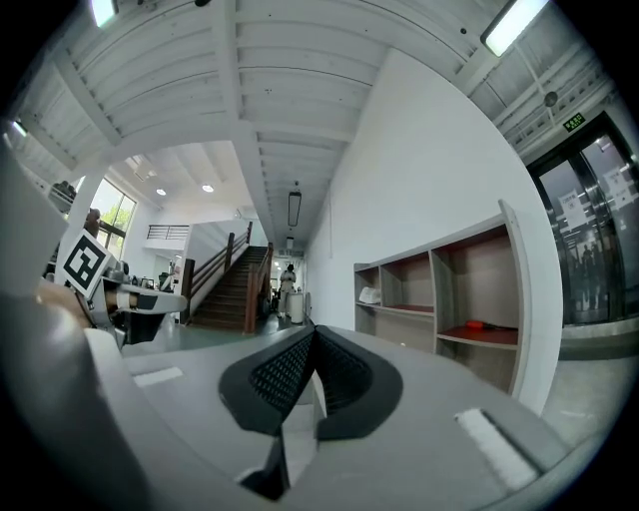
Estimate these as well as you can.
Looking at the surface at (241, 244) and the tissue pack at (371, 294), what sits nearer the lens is the tissue pack at (371, 294).
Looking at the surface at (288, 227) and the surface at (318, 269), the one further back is the surface at (288, 227).
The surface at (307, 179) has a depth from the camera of 2.32 m.
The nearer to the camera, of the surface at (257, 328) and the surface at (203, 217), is the surface at (257, 328).
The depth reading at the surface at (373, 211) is 1.06 m.
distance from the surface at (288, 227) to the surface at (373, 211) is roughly 3.33 m
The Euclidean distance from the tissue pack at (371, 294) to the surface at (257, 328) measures 2.87 m.
